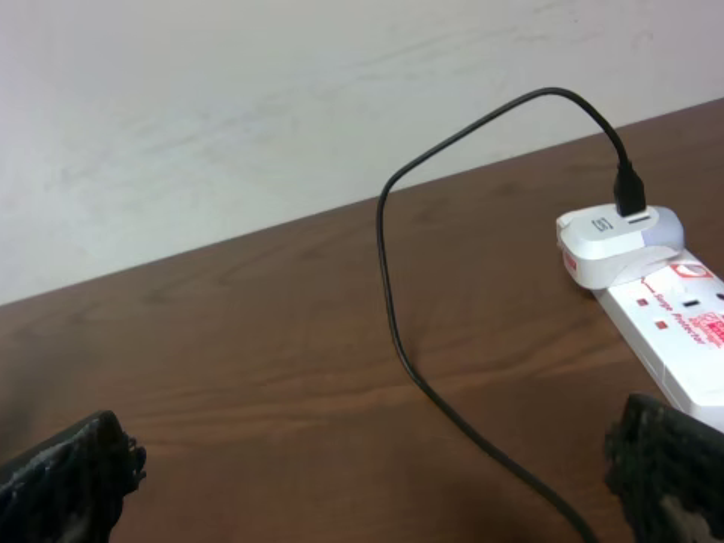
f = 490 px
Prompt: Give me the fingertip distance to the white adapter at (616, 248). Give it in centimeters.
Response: 26.5 centimeters

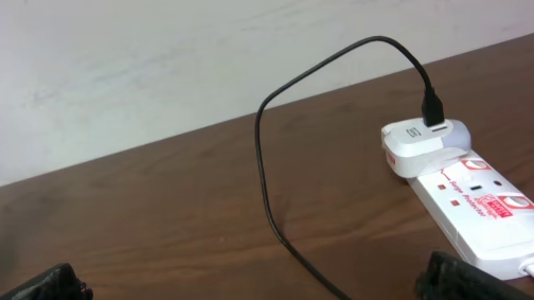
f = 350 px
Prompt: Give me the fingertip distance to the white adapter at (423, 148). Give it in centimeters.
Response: 26.5 centimeters

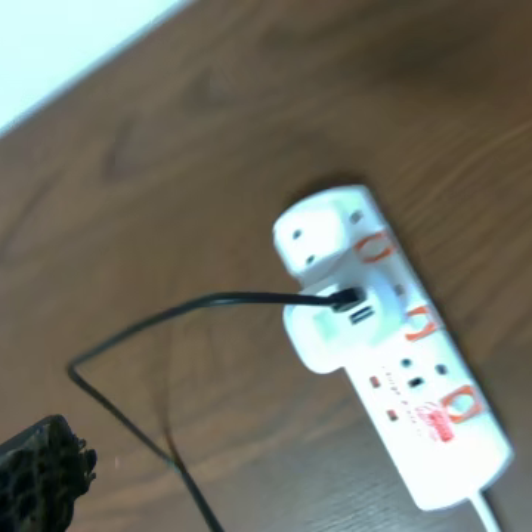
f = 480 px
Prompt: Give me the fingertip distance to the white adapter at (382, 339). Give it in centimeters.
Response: 18.7 centimeters

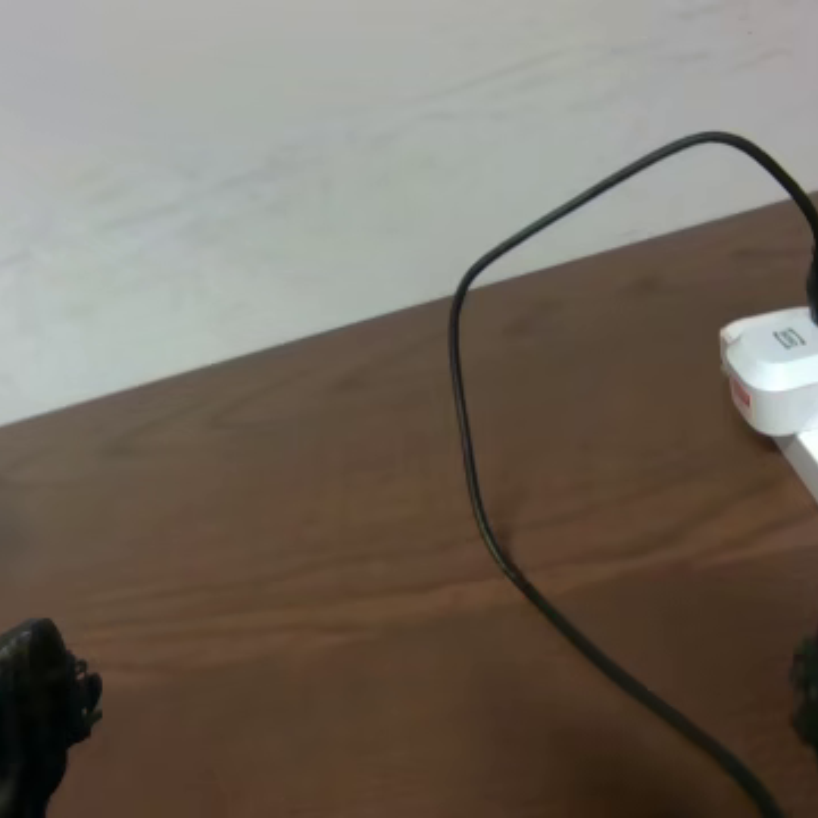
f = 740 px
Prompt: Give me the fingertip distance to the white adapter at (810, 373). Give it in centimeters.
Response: 26.5 centimeters

